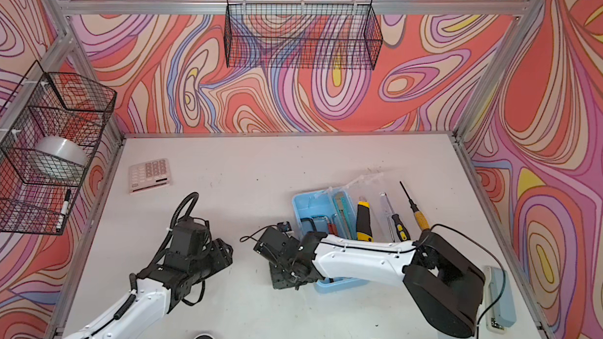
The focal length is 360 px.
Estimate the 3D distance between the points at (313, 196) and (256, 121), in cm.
38.6
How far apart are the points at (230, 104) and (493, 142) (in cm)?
83.7
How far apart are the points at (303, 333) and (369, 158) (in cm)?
59.7
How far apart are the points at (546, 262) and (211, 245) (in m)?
0.815
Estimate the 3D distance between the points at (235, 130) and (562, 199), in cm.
93.7
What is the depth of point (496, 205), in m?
1.100
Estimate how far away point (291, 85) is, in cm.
114.7
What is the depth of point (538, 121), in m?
0.908
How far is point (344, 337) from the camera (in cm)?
82.5
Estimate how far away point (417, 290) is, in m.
0.482
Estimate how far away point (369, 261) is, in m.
0.552
